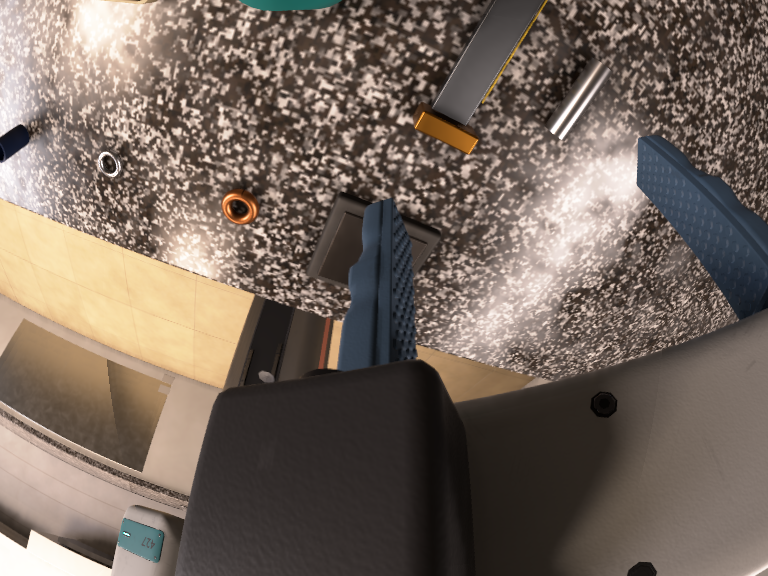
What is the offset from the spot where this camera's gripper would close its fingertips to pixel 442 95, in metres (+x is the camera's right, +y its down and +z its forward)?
(0.034, -0.112, 0.094)

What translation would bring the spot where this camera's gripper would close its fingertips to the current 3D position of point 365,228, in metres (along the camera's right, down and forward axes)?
(-0.014, 0.006, -0.016)

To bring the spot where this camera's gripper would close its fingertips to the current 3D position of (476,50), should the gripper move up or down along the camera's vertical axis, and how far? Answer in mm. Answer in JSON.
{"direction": "up", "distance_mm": 137}

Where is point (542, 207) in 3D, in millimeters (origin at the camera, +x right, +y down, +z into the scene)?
(146, -74, 301)

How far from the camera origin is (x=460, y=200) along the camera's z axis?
0.988 feet

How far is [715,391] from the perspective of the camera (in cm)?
3.6

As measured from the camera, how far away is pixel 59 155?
0.822 feet

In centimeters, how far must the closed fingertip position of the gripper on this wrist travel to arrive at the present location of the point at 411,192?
17.3

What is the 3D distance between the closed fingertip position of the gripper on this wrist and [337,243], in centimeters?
18.9

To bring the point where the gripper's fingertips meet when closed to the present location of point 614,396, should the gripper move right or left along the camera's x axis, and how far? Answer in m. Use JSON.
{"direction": "right", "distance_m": 0.027}

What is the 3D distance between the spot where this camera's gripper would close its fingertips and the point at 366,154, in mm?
163

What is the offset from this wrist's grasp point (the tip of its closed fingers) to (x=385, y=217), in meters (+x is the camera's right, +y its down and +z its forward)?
(-0.007, 0.003, -0.016)

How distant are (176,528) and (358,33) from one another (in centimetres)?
57.8

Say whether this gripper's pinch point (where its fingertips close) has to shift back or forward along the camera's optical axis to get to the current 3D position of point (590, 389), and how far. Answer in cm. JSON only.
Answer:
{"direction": "back", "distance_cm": 8.8}

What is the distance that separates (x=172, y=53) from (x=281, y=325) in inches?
27.00

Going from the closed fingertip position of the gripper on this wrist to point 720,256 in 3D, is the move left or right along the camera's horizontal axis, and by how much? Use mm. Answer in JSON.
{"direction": "right", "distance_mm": 89}

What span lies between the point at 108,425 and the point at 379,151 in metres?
2.637

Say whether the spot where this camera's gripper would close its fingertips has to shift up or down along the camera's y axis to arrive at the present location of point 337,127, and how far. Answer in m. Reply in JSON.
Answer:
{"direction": "up", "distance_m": 0.098}

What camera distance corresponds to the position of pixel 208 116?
24.5cm

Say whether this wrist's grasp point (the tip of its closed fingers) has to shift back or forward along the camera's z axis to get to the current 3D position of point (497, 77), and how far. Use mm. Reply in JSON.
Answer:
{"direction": "forward", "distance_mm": 80}
